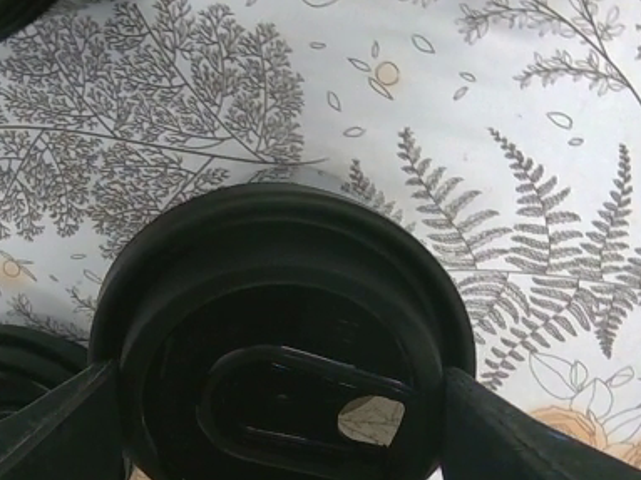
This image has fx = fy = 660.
**Question:** What's the depth of pixel (30,15) in this frame? Tell me briefly.
**Answer:** The range from the camera to pixel (30,15) is 12.7 cm.

**Question:** Compute the depth of pixel (342,280) in camera coordinates. Tell me briefly.
**Answer:** Pixel (342,280) sits 12.9 cm from the camera.

**Question:** what is distance of pixel (352,422) to the camera
Tell me briefly.
**Answer:** Measured from the camera, pixel (352,422) is 14.3 cm away.

**Question:** distance from the takeout coffee cup near (265,315) to pixel (297,127)? Tell me briefly.
**Answer:** The estimated distance from pixel (297,127) to the takeout coffee cup near (265,315) is 11.0 cm.

**Question:** Is pixel (297,127) less than 11 cm out from the lens? (Y/N)
**Answer:** N

**Question:** What's the straight distance from pixel (30,15) over to pixel (352,422)? Tell me briefly.
**Answer:** Pixel (30,15) and pixel (352,422) sit about 10.5 cm from each other.

**Question:** So how far is pixel (263,20) from pixel (342,280)? Tell me briefly.
**Answer:** The segment joining pixel (263,20) and pixel (342,280) has a length of 12.2 cm.

**Question:** What's the depth to the takeout coffee cup near (265,315)? Tell me briefly.
**Answer:** The estimated depth of the takeout coffee cup near (265,315) from the camera is 13.2 cm.

